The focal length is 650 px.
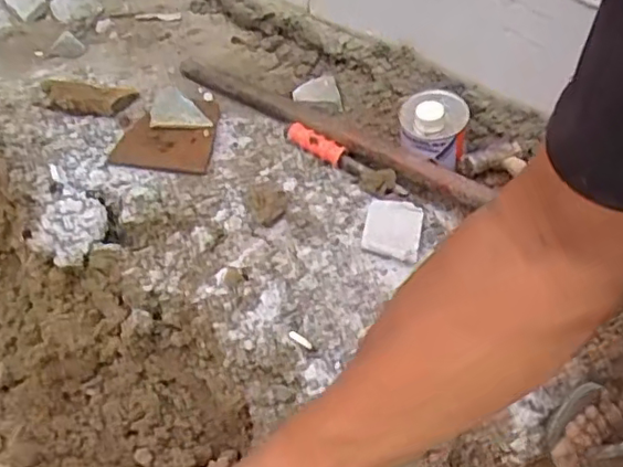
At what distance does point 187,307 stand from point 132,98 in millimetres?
372

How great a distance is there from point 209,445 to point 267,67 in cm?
60.6

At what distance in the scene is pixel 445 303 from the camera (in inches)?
13.66

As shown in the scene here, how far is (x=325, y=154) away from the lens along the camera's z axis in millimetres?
908

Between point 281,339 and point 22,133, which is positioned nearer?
point 281,339

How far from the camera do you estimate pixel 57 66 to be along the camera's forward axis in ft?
3.376

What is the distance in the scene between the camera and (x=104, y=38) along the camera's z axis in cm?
108.0

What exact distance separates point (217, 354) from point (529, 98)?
591 millimetres

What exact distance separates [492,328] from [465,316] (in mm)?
15

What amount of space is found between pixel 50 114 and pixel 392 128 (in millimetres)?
480

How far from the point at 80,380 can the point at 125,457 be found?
0.108 m

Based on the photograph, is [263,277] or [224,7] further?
[224,7]

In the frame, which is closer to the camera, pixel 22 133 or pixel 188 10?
pixel 22 133

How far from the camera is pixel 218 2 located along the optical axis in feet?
3.748

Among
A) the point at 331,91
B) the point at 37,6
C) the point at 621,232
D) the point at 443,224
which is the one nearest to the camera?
the point at 621,232

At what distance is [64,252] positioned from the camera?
2.610 feet

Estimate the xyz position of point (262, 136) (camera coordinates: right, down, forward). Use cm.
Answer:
(-6.9, -14.0, 93.9)

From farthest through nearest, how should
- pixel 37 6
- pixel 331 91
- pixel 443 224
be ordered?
pixel 37 6
pixel 331 91
pixel 443 224

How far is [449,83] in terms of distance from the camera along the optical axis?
980 mm

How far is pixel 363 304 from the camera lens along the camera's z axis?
2.467 ft

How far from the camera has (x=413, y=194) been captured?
34.32 inches

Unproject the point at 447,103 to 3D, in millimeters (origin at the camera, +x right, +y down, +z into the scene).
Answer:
(187, -178, 867)

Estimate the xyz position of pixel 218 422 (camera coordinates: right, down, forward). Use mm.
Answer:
(-106, 218, 760)
